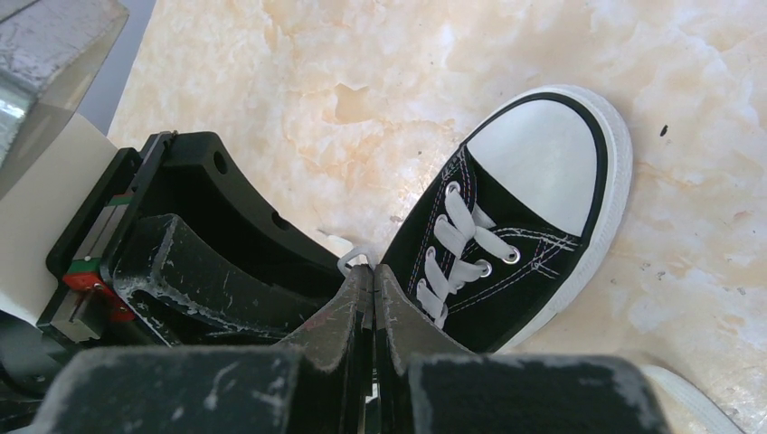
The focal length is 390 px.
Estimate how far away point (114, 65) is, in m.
0.488
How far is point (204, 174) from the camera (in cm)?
11.8
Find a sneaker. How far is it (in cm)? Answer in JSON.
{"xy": [497, 252], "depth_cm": 18.3}
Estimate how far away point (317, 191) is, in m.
0.294
